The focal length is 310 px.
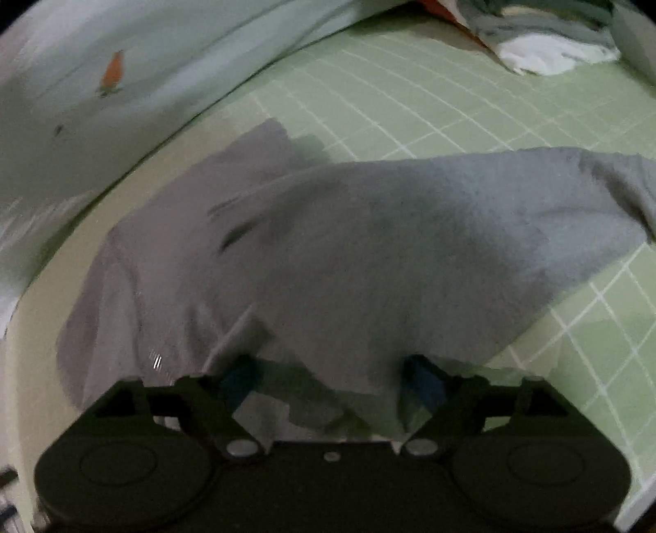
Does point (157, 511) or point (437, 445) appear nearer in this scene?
point (157, 511)

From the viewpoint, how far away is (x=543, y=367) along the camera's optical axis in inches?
5.72

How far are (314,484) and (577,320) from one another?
189 millimetres

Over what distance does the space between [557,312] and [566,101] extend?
28.4cm

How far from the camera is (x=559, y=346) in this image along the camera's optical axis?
14.7cm

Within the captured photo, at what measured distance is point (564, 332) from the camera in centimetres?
14.9

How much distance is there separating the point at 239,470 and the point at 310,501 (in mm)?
15

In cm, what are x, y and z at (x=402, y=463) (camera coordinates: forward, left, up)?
(5.0, -1.3, -3.5)

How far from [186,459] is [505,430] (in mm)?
69

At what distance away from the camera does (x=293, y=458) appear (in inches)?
2.05

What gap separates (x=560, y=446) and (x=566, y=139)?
0.994 feet

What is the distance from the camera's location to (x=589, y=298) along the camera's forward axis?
0.492 feet

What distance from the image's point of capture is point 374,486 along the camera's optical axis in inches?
1.75

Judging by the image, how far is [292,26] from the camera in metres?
0.34

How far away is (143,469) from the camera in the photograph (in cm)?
4.1

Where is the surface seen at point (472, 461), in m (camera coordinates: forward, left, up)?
(0.047, -0.026, -0.035)

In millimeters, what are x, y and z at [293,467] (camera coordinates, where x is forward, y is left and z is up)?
(49, 8, -35)

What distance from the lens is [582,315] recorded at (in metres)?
0.15

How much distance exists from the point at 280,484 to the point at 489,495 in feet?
0.12
